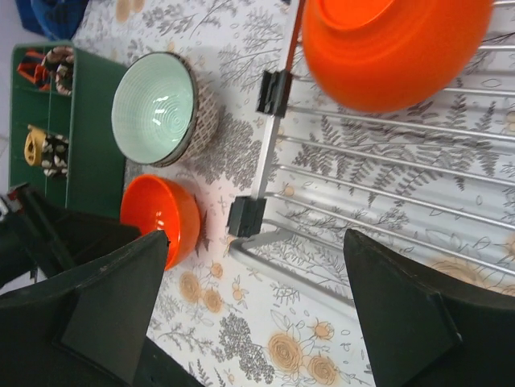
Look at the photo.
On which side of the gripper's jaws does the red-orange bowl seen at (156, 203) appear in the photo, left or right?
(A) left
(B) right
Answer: A
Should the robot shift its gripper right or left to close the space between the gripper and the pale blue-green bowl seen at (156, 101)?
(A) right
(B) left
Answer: B
